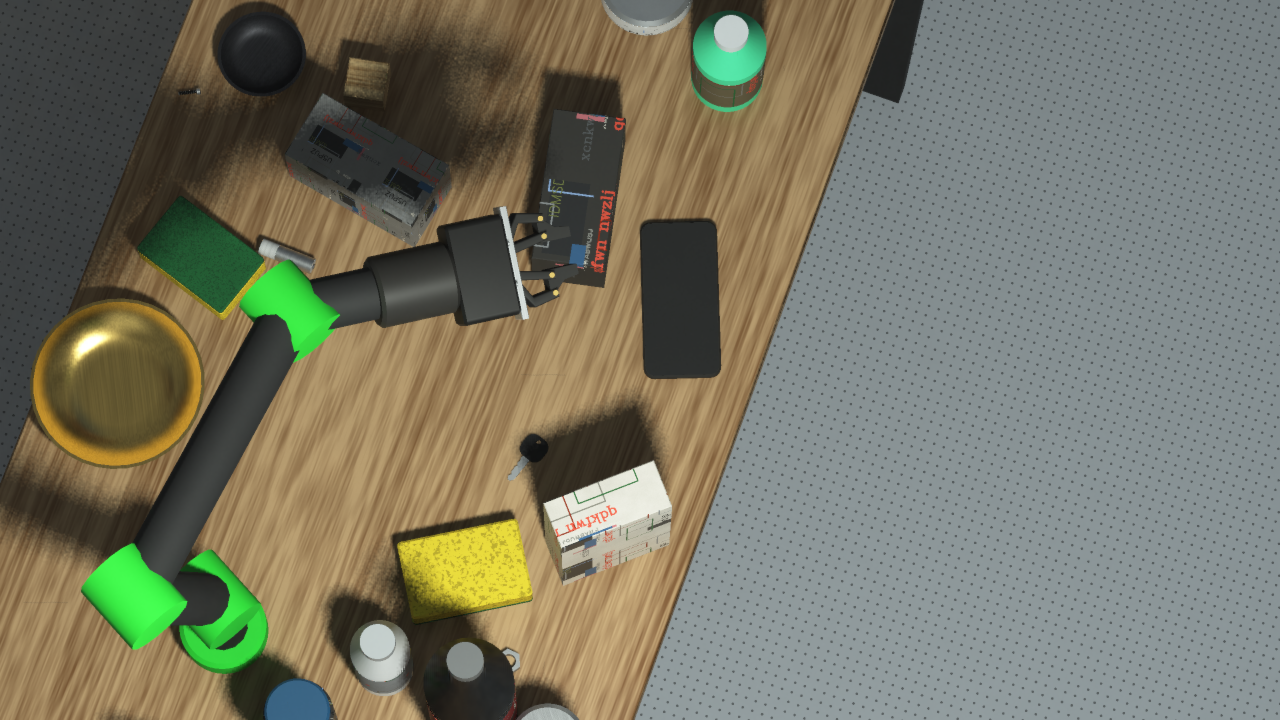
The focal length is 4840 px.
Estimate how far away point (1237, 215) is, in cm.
506.3
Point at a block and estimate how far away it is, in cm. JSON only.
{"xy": [367, 84], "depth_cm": 430.9}
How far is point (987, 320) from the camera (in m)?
5.036
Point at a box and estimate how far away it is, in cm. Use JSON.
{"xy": [607, 523], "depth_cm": 407.7}
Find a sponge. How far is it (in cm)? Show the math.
Location: (465, 571)
Endpoints: (405, 584), (525, 559)
Size in pixels = √((525 − 405)² + (584 − 559)²) = 123 px
Physical size ≈ 10.7 cm
Distance = focal length × physical size / size in pixels = 4840 × 10.7 / 123 = 421.0 cm
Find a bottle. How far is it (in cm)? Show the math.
Location: (728, 61)
Endpoints: (692, 57), (764, 64)
Size in pixels = √((764 − 692)² + (64 − 57)²) = 72 px
Physical size ≈ 6.3 cm
Distance = focal length × physical size / size in pixels = 4840 × 6.3 / 72 = 423.5 cm
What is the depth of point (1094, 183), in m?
5.070
